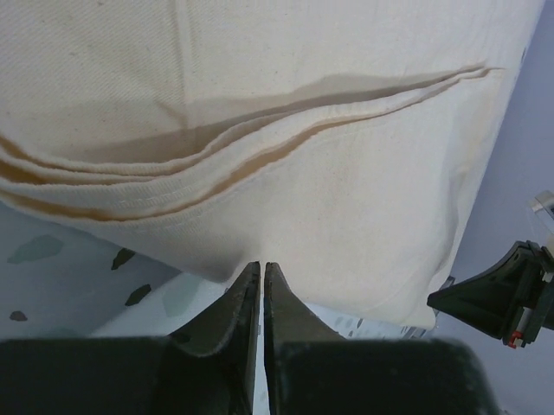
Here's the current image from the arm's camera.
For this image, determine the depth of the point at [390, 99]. It's roughly 0.216 meters from the lens.
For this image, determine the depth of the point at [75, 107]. It's roughly 0.092 meters from the lens.
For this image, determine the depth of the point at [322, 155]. It's roughly 0.181 meters from the lens.
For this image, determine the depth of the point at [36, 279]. It's roughly 0.102 meters from the lens.
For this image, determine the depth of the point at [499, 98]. It's roughly 0.465 meters from the lens.
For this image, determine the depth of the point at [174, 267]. It's roughly 0.142 meters from the lens.
